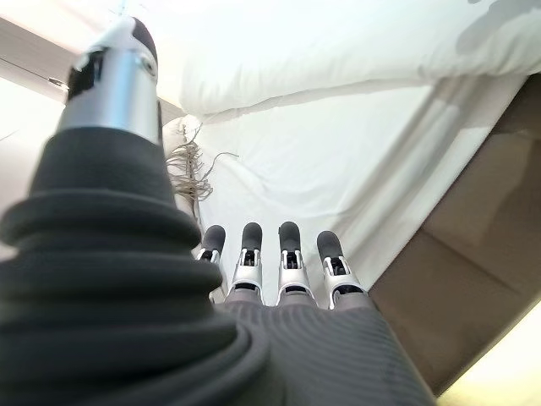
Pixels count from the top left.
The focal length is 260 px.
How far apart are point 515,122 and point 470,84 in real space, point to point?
10.4 centimetres
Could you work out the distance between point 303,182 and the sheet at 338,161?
8.0 centimetres
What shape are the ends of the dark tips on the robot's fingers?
The ends of the fingertips are rounded.
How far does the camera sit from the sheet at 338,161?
46.7 centimetres
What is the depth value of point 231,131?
91.4 centimetres
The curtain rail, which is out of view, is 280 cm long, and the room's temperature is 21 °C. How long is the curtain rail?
The curtain rail is 280 cm long.
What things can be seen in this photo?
A robot hand, white bedding, a tasselled fringe and a brown panelled surface.
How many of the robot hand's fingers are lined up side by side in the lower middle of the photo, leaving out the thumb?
There are four fingers lined up there.
